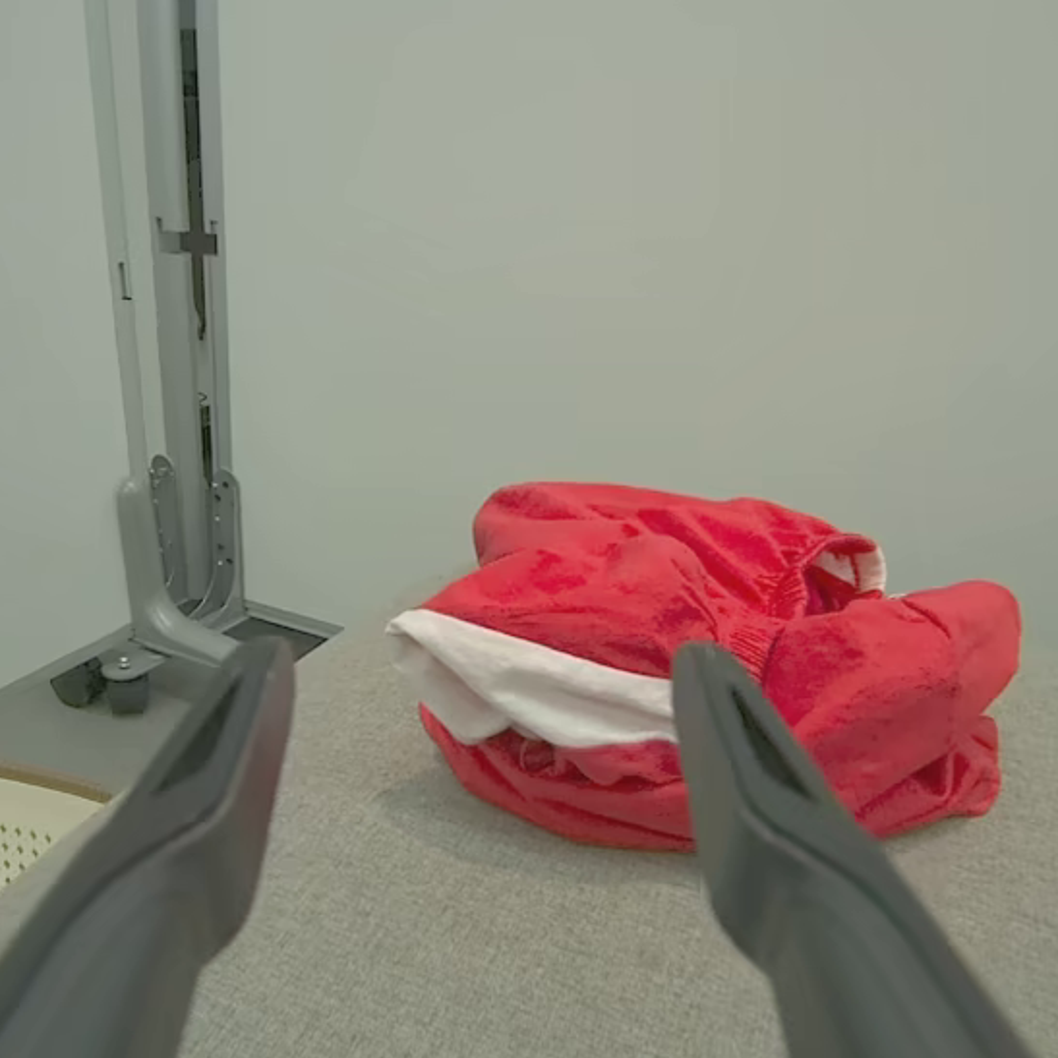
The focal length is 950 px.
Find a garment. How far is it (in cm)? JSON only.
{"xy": [629, 571], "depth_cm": 30.8}
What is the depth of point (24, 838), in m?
0.73
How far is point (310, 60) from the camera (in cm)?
88.4
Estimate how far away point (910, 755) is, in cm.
31.4
